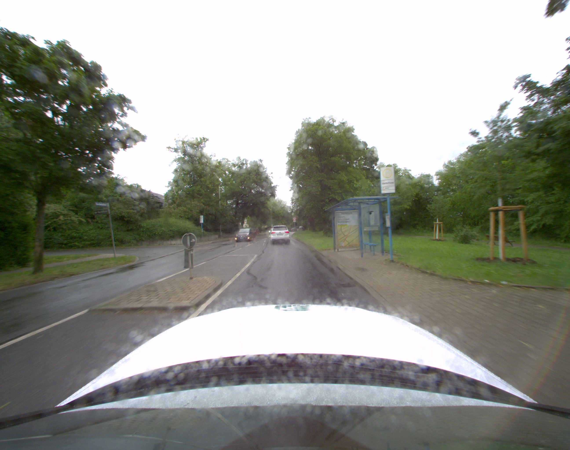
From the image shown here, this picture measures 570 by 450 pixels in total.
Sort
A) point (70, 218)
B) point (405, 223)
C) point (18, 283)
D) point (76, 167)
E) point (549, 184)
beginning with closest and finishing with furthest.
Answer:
1. point (18, 283)
2. point (76, 167)
3. point (549, 184)
4. point (70, 218)
5. point (405, 223)

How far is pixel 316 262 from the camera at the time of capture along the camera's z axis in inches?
342

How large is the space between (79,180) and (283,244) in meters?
13.2

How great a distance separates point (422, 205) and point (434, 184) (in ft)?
17.2

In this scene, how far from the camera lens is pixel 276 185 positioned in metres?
46.5

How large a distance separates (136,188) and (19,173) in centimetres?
2047

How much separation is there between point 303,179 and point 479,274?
63.4ft

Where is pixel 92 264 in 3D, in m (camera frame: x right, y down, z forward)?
(-8.71, 1.76, 9.45)

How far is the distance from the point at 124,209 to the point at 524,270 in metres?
25.2

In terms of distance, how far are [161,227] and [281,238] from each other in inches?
503

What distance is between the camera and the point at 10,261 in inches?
332

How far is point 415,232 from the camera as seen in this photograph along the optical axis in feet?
119

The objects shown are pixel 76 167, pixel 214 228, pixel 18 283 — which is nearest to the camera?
pixel 18 283

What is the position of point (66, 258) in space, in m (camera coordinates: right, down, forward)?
(-12.02, 1.86, 11.53)

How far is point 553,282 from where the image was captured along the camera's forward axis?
13.4ft

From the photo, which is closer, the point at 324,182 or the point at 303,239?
the point at 303,239

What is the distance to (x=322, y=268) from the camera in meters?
7.22

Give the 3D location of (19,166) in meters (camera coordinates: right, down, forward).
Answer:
(-7.56, -1.59, 5.99)

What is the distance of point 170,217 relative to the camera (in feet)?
80.5

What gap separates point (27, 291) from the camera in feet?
18.0

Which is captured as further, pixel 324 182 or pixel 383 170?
pixel 324 182

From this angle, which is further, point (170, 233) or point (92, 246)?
point (170, 233)

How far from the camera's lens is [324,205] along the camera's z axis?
2393cm
